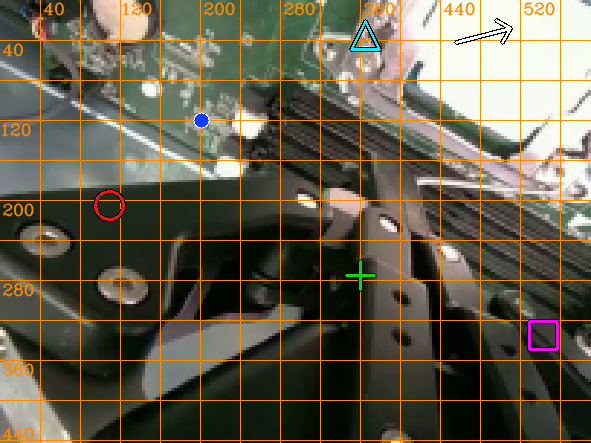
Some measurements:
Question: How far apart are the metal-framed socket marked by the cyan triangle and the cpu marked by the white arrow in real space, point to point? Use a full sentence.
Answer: The 3D distance between the metal-framed socket marked by the cyan triangle and the cpu marked by the white arrow comes to 0.042 m.

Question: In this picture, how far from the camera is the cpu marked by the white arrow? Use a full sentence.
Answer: Measured from the camera, the cpu marked by the white arrow is 0.145 m away.

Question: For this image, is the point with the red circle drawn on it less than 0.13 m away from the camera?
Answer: yes

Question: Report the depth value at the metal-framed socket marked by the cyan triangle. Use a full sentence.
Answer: The z-distance from the camera to the metal-framed socket marked by the cyan triangle is 0.162 m.

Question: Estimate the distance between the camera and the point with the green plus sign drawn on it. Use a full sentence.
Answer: Looking through the camera, the point with the green plus sign drawn on it is about 0.099 m away.

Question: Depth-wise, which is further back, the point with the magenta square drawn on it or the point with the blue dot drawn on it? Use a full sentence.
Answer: Comparing the point with the magenta square drawn on it with the point with the blue dot drawn on it, the object at greater depth is the point with the blue dot drawn on it.

